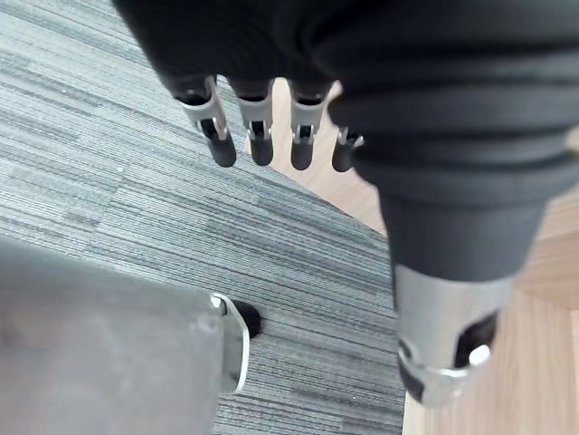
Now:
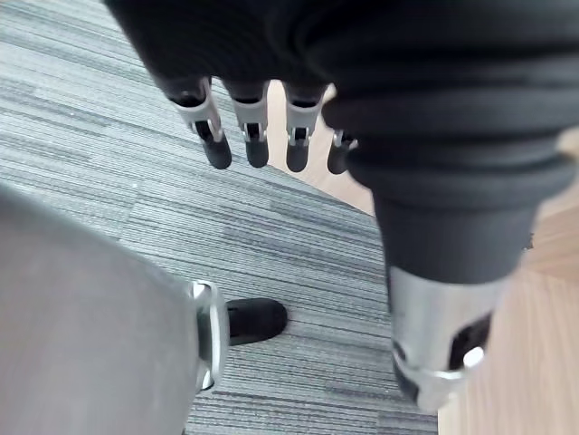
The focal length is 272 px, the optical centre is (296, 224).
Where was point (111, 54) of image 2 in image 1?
[110, 32]
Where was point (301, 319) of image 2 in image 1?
[276, 319]
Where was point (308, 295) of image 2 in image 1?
[286, 296]
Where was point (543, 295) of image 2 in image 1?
[526, 317]
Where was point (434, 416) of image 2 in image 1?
[399, 426]
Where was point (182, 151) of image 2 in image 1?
[173, 138]
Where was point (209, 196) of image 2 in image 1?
[195, 186]
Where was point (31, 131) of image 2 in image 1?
[21, 106]
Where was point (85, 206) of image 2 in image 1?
[67, 186]
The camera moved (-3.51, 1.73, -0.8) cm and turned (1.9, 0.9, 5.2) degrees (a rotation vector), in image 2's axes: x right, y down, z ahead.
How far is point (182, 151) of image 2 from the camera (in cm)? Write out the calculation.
Match in image 1: (173, 138)
Lens distortion: small
With the camera's turn undone = (173, 138) rotated by (-1.9, -0.9, -5.2) degrees = (162, 159)
Disparity in x = 162 − 182 = -20 px
Pixels from centre = 162 − 296 = -134 px
Depth = (focal length × move right − pixels from centre × move ahead) / disparity = (272 × (-3.51) − (-134) × (-0.8)) / (-20) = (-954.72 − 107.2) / (-20) = -1061.92 / (-20) = 53.1 cm
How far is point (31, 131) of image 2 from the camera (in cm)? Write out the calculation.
Match in image 1: (21, 106)
Lens distortion: small
With the camera's turn undone = (21, 106) rotated by (-1.9, -0.9, -5.2) degrees = (6, 140)
Disparity in x = 6 − 31 = -25 px
Pixels from centre = 6 − 296 = -290 px
Depth = (focal length × move right − pixels from centre × move ahead) / disparity = (272 × (-3.51) − (-290) × (-0.8)) / (-25) = (-954.72 − 232) / (-25) = -1186.72 / (-25) = 47.5 cm
